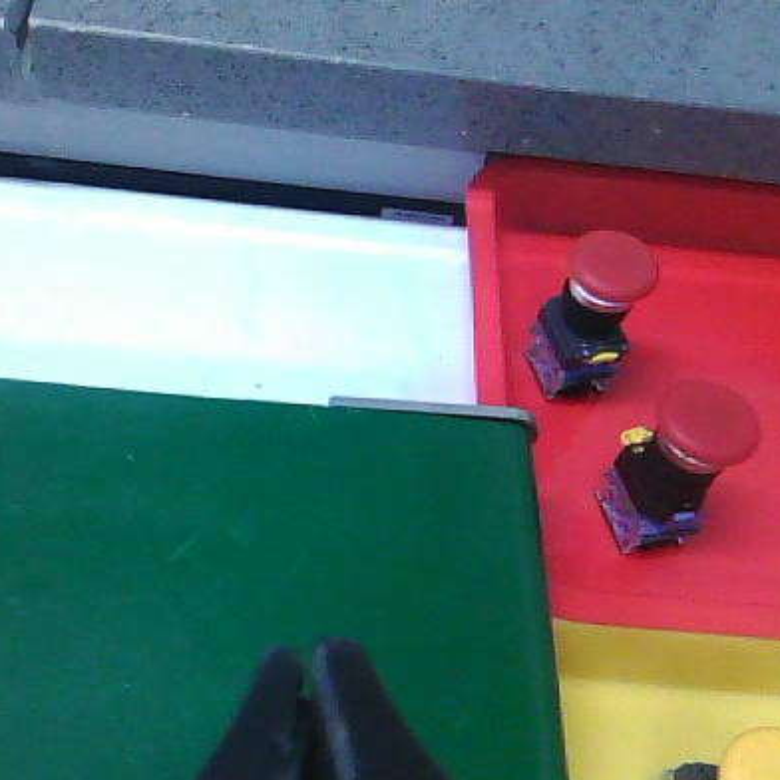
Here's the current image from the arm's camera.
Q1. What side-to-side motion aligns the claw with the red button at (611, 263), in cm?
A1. The side offset from the fingertips to the red button at (611, 263) works out to 11.9 cm to the right.

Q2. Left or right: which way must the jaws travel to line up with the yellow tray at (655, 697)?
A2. To grasp the yellow tray at (655, 697), the jaws have to slide right.

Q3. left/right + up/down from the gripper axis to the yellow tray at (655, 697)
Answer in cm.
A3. The alignment correction needed for the yellow tray at (655, 697) in the end effector's frame is 13.0 cm to the right and 15.0 cm down.

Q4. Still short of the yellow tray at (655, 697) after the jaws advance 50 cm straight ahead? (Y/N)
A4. N

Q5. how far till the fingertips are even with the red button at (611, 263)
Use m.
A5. The axial distance from the jaws to the red button at (611, 263) is 0.305 m.

